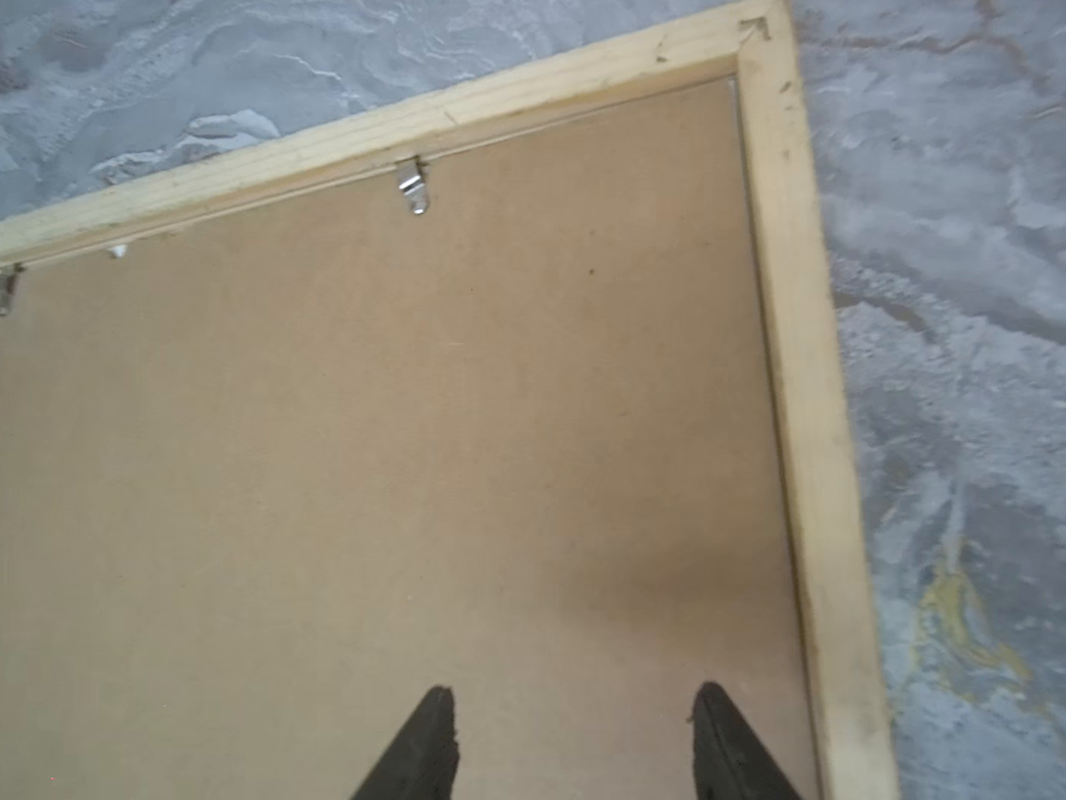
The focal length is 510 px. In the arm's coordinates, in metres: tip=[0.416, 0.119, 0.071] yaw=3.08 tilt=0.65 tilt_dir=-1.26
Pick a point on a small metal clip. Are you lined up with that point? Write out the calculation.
Small metal clip: pixel (408, 171)
Spot straight below the gripper: (614, 641)
Offset right in the image ≈ -0.067 m
Offset up in the image ≈ 0.140 m
Image right, in the arm's axes = (cos(yaw), sin(yaw)) = (cos(3.08), sin(3.08)) = (-0.998, 0.062)
Image up, in the arm's axes = (-sin(yaw), cos(yaw)) = (-0.062, -0.998)
Move = offset right × image right + offset up × image up = -0.067 × (-0.998, 0.062) + 0.140 × (-0.062, -0.998) = (0.058, -0.144) m
New position = tip + move = (0.416, 0.119) + (0.058, -0.144) = (0.474, -0.025) m
Distance to move = √(0.058² + (-0.144)²) = 0.155 m
Lined up (within 0.02 m)? 0.155 ≥ 0.02, so no
